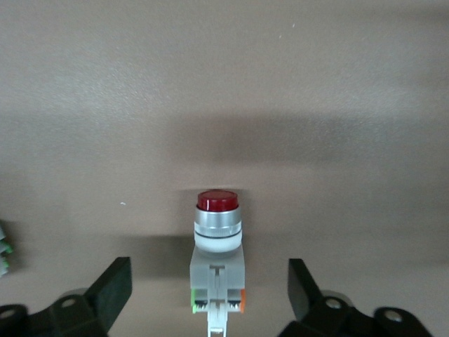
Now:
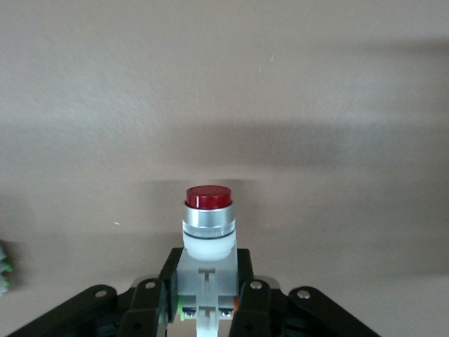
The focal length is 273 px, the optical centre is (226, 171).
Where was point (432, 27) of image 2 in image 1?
out of view
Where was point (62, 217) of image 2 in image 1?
[65, 197]
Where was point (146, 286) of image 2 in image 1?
on the gripper
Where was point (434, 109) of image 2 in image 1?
out of view
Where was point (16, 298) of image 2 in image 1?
[17, 280]
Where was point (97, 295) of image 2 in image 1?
on the gripper
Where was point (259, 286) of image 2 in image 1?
on the gripper
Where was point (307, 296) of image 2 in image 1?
on the gripper
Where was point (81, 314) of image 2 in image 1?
on the gripper
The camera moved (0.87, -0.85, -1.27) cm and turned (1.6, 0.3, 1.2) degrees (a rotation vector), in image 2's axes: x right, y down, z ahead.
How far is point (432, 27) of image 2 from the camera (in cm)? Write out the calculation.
Same point in image 1: out of view, so can't triangulate
Estimated depth: about 17.6 cm
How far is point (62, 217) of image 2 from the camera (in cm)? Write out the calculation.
Same point in image 1: (65, 197)
Lens distortion: small
Without the rotation = (65, 197) rotated by (-1.6, -0.3, -1.2) degrees = (63, 208)
Shift in y = 208 - 217 = -9 px, too small to triangulate
Estimated depth: about 18.1 cm
